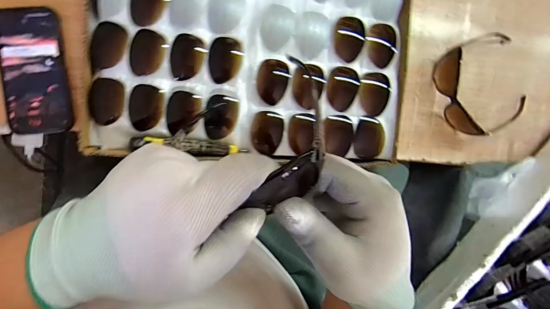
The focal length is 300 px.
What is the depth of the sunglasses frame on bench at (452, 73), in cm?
46.1
